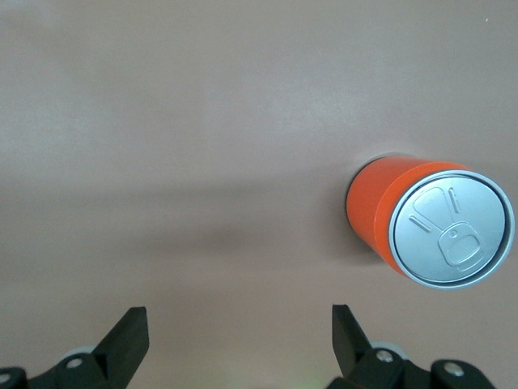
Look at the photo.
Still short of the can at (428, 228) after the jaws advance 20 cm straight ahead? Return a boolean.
true
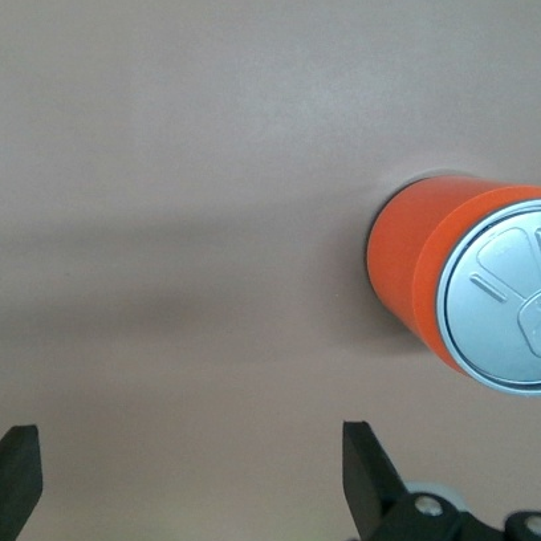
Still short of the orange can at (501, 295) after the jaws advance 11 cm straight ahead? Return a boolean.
true
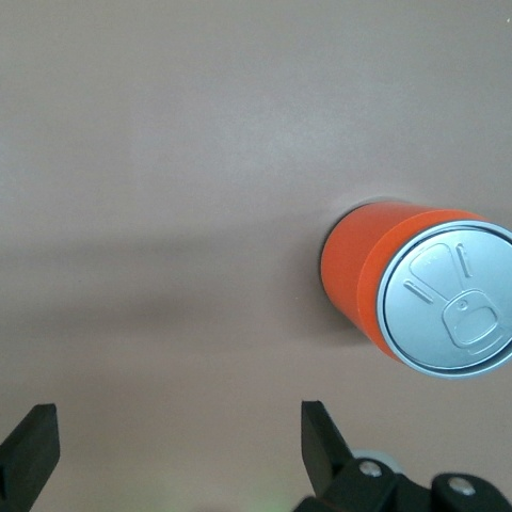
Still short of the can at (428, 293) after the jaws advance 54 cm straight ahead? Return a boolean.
false
